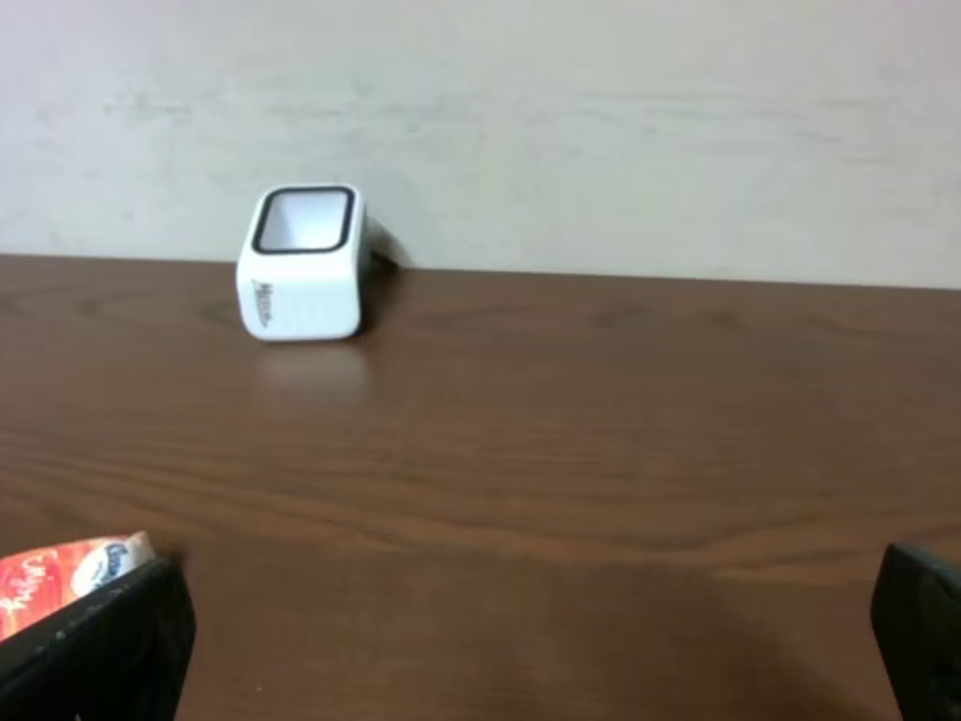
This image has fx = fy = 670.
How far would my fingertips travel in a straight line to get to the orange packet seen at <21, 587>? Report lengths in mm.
275 mm
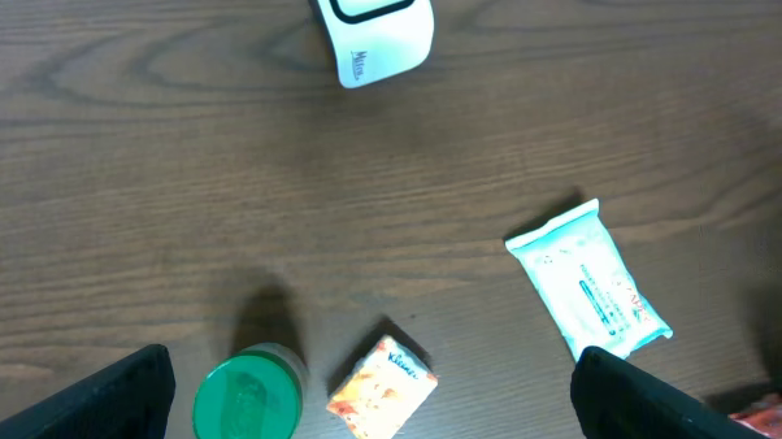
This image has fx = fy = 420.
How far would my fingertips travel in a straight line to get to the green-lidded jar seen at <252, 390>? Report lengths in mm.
192 mm
